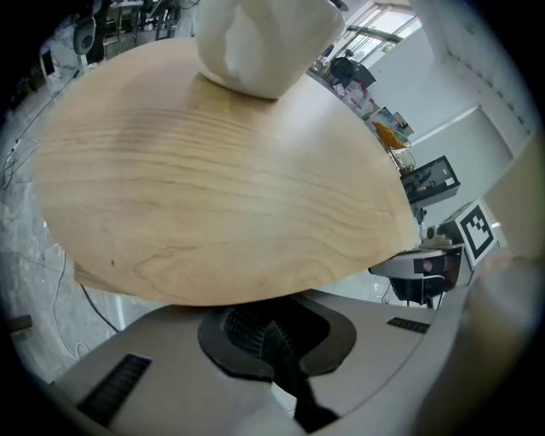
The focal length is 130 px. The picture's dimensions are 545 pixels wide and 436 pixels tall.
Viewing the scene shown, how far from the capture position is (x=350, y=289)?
31.75 inches

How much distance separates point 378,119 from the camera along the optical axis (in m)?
1.654

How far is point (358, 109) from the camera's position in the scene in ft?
7.028

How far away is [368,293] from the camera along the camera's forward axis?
892 mm
